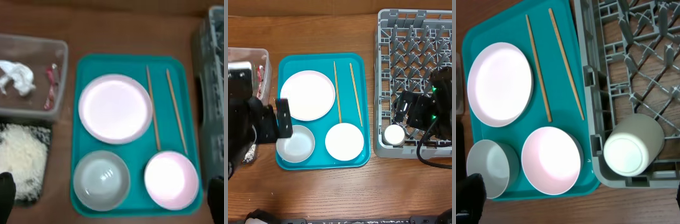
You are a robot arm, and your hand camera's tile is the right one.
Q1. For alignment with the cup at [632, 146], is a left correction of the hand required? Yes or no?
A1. no

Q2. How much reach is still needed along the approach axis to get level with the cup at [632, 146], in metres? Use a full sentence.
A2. Measured along the approach axis, the fingertips are short of the cup at [632, 146] by 0.126m.

